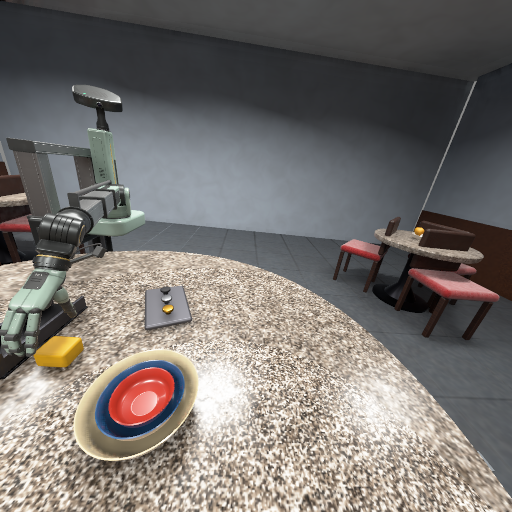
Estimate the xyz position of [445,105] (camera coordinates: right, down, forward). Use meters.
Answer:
(3.582, -2.845, 3.911)

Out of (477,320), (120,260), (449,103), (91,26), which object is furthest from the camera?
(449,103)

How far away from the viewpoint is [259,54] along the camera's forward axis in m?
3.52

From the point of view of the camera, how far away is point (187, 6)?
2.82 m

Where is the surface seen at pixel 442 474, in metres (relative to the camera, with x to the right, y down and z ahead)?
(0.348, 0.407, 0.386)

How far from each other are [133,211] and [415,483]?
168.4 centimetres

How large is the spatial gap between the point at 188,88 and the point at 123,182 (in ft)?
7.13

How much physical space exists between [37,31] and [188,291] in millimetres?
5519

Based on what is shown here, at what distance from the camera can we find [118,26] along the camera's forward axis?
3325mm

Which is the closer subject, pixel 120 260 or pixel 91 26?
pixel 120 260

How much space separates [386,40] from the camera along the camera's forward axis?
118.14 inches

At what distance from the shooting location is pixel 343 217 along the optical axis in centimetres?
466.4

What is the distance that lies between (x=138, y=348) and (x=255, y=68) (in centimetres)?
464.6

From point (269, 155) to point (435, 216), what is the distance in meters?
3.54

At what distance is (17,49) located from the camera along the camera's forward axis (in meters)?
3.38

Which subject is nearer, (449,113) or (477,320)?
(477,320)

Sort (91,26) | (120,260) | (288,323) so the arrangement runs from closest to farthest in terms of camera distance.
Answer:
(288,323) < (120,260) < (91,26)

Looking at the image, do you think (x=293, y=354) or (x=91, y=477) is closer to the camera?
(x=91, y=477)

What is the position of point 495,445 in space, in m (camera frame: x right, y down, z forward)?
(1.342, 1.061, 1.159)

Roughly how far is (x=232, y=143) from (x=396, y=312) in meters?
3.87

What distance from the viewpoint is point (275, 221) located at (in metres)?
4.64

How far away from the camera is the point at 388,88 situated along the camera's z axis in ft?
12.39

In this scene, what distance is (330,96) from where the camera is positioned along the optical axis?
3.79m
